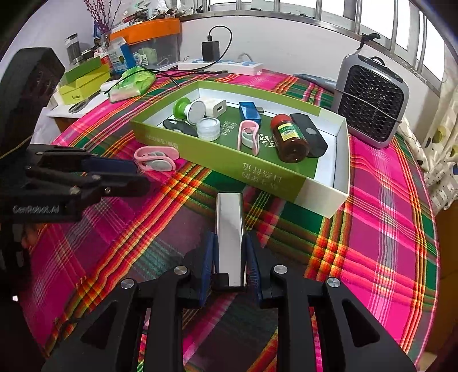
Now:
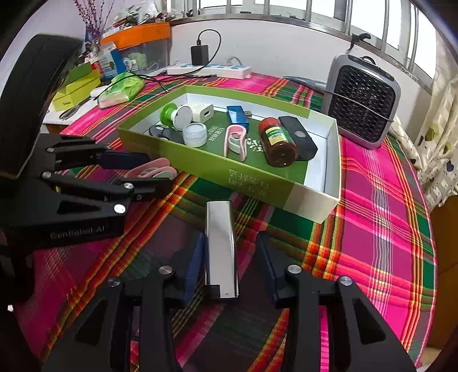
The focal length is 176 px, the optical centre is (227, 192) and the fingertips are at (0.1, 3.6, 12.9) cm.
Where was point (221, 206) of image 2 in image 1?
[231, 198]
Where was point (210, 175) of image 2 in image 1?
[224, 168]
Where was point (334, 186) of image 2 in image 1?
[343, 183]
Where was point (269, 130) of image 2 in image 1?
[281, 126]
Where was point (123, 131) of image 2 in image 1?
[136, 123]
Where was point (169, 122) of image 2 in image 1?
[182, 116]
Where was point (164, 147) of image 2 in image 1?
[178, 140]
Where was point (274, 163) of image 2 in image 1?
[285, 159]
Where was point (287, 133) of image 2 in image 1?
[298, 130]
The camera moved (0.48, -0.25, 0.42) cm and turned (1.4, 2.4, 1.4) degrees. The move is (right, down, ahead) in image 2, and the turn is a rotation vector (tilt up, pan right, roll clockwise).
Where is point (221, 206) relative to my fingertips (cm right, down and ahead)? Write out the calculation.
In image 1: (231, 198)
Lens distortion: small
Without the rotation = (231, 198) rotated by (-1.4, -2.4, -1.4) degrees = (224, 202)
Disparity in y = 202 − 206 = -4 px, too small to triangulate
Depth ≈ 13.2 cm
Right of the camera = (x − centre x) × depth / focal length = (221 − 227) × 13.2 / 176 = -0.4 cm
Down from the camera = (y − centre y) × depth / focal length = (206 − 192) × 13.2 / 176 = 1.0 cm
Offset = (right, down, depth) − fingertips = (-0.4, 1.0, 13.2) − (0.1, 3.6, 12.9) = (-0.5, -2.6, 0.3) cm
Would the fingertips close on that exact spot? no
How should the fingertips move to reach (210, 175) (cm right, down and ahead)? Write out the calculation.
In image 1: (224, 168)
Lens distortion: small
Without the rotation = (224, 168) rotated by (-1.4, -2.4, -1.4) degrees = (216, 173)
Disparity in x = 216 − 210 = 6 px, too small to triangulate
Depth ≈ 15.3 cm
Right of the camera = (x − centre x) × depth / focal length = (210 − 227) × 15.3 / 176 = -1.5 cm
Down from the camera = (y − centre y) × depth / focal length = (175 − 192) × 15.3 / 176 = -1.5 cm
Offset = (right, down, depth) − fingertips = (-1.5, -1.5, 15.3) − (0.1, 3.6, 12.9) = (-1.6, -5.1, 2.4) cm
Would the fingertips close on that exact spot? no
